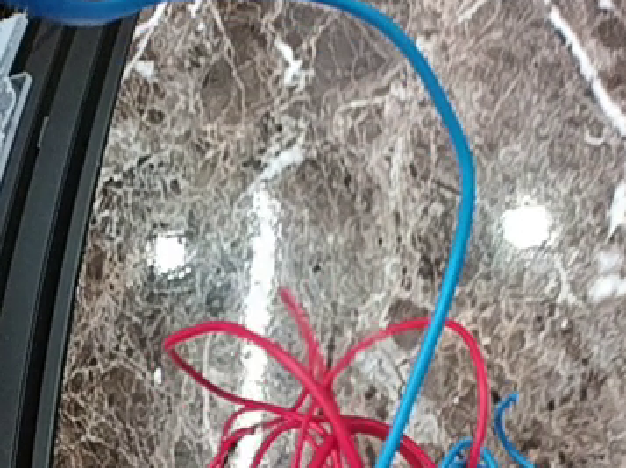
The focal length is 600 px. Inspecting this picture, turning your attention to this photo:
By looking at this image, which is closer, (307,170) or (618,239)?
(618,239)

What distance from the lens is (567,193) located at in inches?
7.52

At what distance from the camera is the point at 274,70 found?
0.243m

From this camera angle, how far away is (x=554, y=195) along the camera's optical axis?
0.192 meters

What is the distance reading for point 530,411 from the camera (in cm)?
16.6

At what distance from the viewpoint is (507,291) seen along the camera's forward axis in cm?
18.3

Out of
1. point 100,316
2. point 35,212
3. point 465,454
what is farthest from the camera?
point 35,212

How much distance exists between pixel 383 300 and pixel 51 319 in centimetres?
13.3

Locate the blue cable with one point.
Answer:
(444,295)

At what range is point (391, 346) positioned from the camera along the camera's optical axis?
0.606 feet

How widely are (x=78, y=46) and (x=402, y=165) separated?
185mm

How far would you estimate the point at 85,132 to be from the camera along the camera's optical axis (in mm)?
262

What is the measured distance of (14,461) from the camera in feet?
0.654

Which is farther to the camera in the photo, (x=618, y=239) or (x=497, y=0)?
(x=497, y=0)

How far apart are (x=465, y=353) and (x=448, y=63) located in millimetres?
112

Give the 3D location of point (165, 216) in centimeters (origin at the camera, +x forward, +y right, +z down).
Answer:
(22.7, -5.7, -0.7)

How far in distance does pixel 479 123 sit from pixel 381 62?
0.049 metres

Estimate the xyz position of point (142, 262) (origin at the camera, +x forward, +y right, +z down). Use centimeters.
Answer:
(22.1, -6.4, 1.0)
